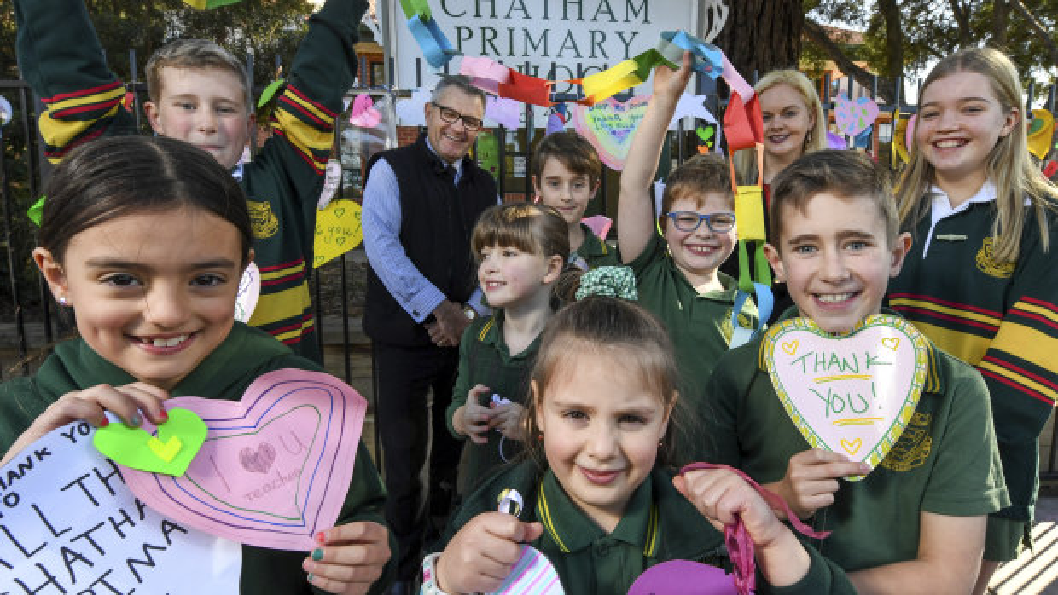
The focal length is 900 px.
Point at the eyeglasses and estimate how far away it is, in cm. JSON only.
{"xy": [697, 220], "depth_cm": 143.5}
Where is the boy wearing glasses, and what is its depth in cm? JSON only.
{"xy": [680, 241], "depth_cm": 144.9}
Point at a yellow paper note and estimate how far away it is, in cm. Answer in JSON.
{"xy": [337, 231], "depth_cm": 192.6}
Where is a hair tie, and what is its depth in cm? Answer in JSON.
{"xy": [608, 283], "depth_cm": 111.3}
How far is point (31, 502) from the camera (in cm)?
76.4
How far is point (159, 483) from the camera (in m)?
0.79
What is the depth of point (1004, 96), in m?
1.36
